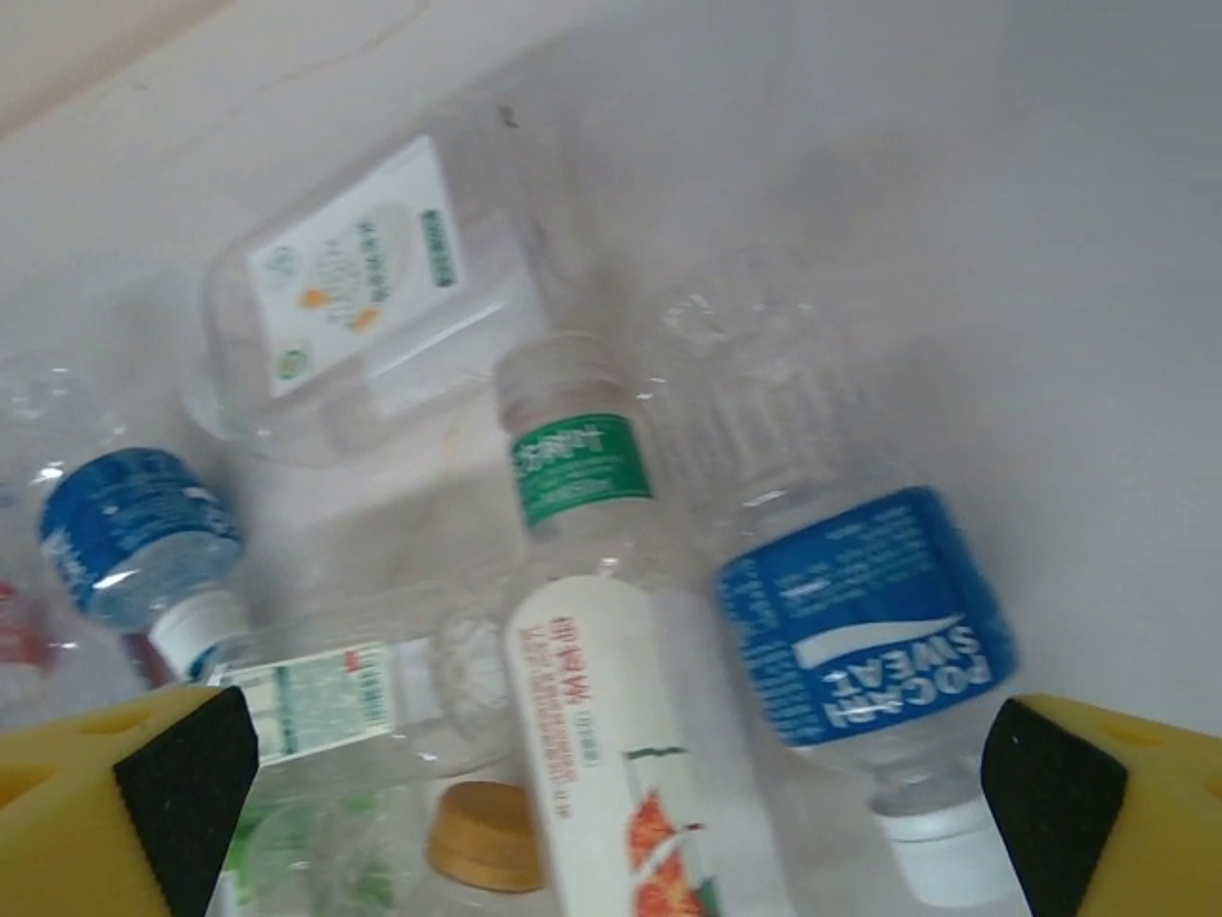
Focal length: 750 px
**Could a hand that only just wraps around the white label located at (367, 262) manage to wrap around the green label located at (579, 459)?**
yes

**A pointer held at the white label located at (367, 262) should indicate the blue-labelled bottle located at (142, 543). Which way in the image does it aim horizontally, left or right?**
left

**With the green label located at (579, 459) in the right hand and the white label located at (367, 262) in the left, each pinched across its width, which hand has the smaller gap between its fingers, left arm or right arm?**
right arm

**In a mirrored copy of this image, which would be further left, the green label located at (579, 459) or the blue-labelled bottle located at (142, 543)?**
the green label

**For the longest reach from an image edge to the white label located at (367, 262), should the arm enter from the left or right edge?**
right

